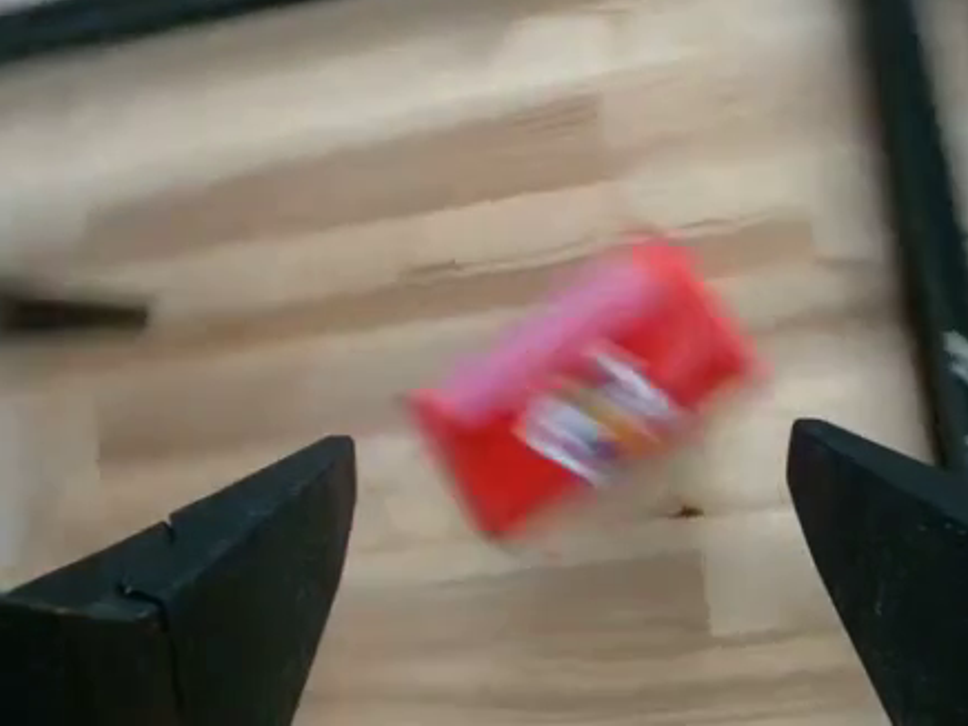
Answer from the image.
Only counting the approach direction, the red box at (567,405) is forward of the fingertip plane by 52 mm.
